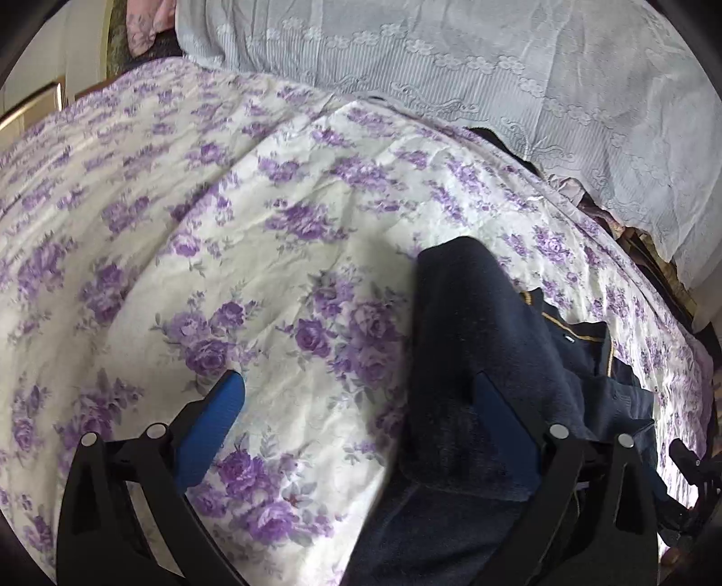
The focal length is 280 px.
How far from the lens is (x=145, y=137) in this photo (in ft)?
0.752

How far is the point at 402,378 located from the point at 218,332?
9.6 cm

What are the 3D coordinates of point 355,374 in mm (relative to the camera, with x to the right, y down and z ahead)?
(-1, 38, 130)

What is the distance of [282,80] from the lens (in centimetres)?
39.0

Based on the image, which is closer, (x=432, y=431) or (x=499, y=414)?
(x=499, y=414)

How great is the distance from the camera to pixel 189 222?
147 millimetres

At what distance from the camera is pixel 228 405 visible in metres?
0.090

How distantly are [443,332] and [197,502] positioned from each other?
5.39 inches

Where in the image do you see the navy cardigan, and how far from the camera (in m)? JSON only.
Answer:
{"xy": [478, 351], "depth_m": 0.116}

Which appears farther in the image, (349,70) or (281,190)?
(349,70)

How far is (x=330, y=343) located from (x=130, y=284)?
12.3 centimetres

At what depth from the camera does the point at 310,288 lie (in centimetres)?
15.0

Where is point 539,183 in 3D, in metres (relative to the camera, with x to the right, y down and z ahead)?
(0.303, -0.188, 0.362)

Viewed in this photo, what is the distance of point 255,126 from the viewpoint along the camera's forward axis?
11.12 inches

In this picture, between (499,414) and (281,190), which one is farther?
(281,190)

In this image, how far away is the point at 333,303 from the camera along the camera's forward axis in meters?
0.148

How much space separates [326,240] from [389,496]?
151 millimetres

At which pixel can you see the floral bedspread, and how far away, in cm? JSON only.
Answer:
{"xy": [226, 279], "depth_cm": 14.1}

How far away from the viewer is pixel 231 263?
0.150m
